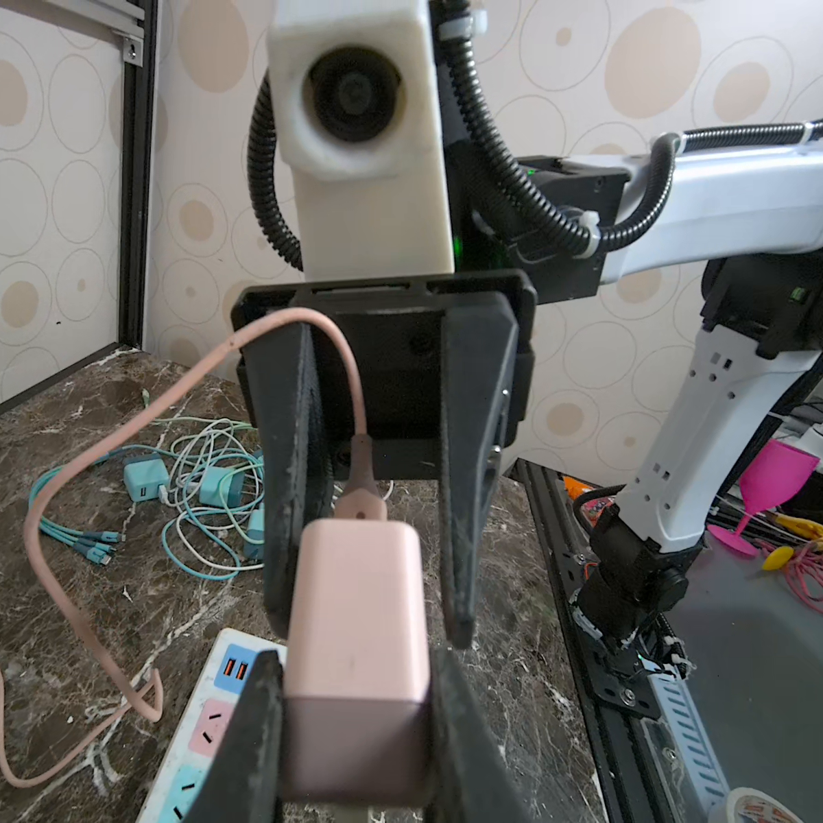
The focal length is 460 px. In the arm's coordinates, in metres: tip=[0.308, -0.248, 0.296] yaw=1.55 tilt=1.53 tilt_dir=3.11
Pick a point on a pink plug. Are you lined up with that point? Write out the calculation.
Pink plug: pixel (355, 640)
Going straight down, the gripper lands at: (353, 671)
Gap right in the image ≈ -0.004 m
Gap up in the image ≈ -0.007 m, ignoring height (the point only appears above the landing spot because of the viewpoint)
Image right, in the arm's axes = (cos(yaw), sin(yaw)) = (cos(1.55), sin(1.55)) = (0.021, 1.000)
Image up, in the arm's axes = (-sin(yaw), cos(yaw)) = (-1.000, 0.021)
Move = gap right × image right + gap up × image up = -0.004 × (0.021, 1.000) + (-0.007) × (-1.000, 0.021) = (0.007, -0.004) m
New position = tip + move = (0.308, -0.248) + (0.007, -0.004) = (0.315, -0.252) m
Length of the move = √(0.007² + (-0.004)²) = 0.008 m
Lined up (within 0.02 m)? 0.008 < 0.02, so yes
